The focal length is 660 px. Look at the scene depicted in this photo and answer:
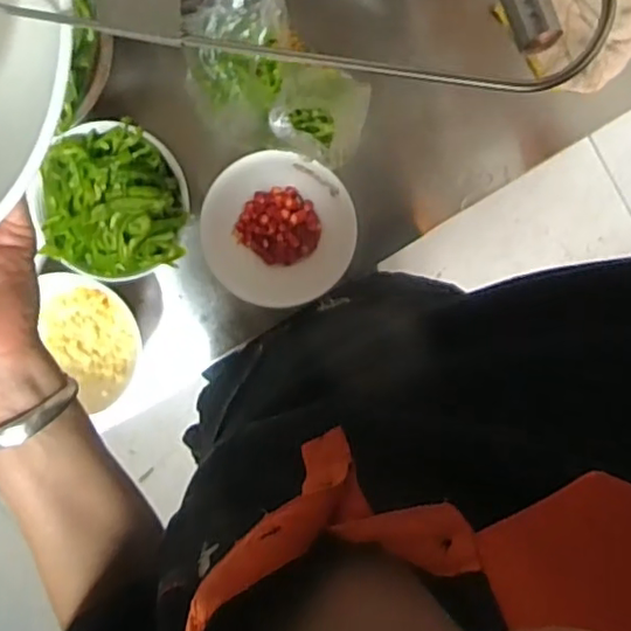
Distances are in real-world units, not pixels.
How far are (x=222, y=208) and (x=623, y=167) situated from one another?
3.654 feet

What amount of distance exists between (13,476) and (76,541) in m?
0.056

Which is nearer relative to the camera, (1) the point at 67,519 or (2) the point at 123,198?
(1) the point at 67,519

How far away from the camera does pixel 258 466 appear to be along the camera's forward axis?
0.358 metres

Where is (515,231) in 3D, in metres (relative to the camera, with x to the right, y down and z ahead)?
(0.445, -0.186, 1.474)

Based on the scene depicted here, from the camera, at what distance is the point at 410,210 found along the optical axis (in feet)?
2.297

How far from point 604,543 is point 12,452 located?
0.299 metres

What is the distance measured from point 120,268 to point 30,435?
0.947 ft

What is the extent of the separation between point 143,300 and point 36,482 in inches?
14.27

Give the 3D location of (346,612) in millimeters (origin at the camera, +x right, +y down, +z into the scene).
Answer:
(12, 112, 250)

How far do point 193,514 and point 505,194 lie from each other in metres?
1.246

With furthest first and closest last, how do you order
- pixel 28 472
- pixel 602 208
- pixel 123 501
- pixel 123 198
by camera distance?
1. pixel 602 208
2. pixel 123 198
3. pixel 123 501
4. pixel 28 472

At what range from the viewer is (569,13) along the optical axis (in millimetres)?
632

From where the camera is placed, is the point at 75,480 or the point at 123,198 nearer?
the point at 75,480

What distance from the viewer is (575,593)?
19.1cm

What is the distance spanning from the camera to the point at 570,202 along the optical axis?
1.445 metres

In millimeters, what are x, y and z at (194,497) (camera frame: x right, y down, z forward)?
(-68, 102, 374)

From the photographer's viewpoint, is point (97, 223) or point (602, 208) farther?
point (602, 208)

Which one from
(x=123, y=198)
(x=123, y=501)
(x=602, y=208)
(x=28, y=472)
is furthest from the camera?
(x=602, y=208)

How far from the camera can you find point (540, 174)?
1431 mm

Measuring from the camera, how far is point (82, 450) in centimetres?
37.9

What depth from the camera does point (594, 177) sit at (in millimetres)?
1425

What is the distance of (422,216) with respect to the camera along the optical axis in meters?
0.704
